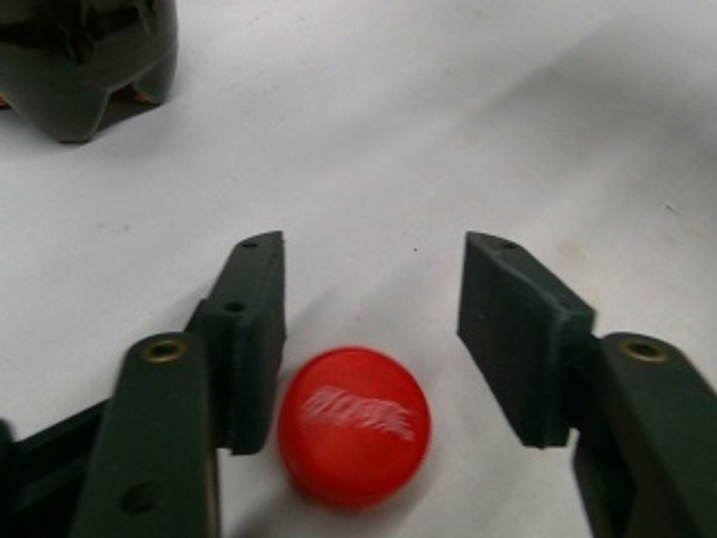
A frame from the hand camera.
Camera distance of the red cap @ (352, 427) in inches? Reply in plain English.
About 3.8 inches from the camera.
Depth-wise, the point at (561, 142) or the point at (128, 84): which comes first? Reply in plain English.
the point at (128, 84)
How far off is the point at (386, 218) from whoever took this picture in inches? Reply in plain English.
I'd say 5.4 inches.
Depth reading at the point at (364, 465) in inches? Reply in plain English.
Its depth is about 3.6 inches.
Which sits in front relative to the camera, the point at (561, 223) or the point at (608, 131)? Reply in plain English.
That's the point at (561, 223).
